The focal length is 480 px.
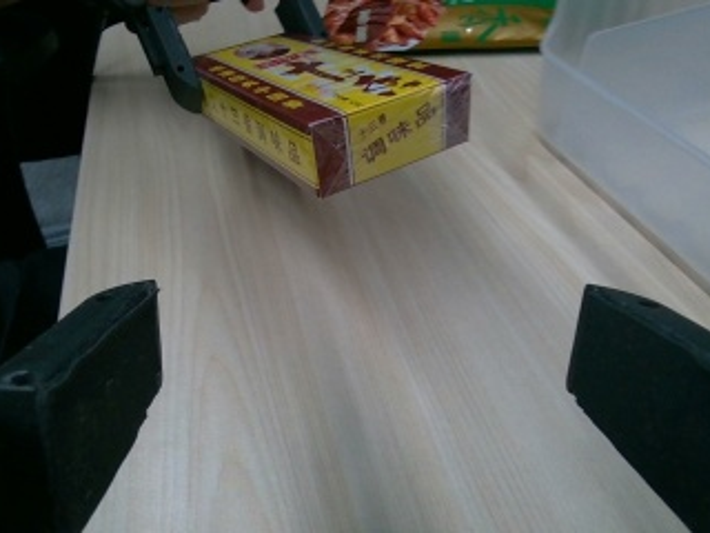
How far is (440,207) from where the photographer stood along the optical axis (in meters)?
0.24

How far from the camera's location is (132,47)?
0.40m

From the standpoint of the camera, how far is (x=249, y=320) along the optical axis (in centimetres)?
20.5

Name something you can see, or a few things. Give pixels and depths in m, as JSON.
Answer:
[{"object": "box", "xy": [333, 98], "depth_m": 0.154}]

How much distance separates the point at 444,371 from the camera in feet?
0.60

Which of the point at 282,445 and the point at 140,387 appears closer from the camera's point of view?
the point at 140,387

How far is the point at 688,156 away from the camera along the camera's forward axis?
18.1 cm

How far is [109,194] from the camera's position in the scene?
0.27 metres

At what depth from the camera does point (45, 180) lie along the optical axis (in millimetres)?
1357

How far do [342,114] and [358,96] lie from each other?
0.55 inches

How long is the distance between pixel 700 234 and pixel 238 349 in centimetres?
18.4

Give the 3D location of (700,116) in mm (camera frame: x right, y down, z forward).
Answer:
(186, -81, 275)

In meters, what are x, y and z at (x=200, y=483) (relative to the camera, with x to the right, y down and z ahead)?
(-0.053, 0.074, 0.161)

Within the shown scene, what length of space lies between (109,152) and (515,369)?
26.8 centimetres

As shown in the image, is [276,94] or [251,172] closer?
[276,94]

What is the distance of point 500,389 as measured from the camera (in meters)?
0.18

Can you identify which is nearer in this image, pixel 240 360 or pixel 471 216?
pixel 240 360
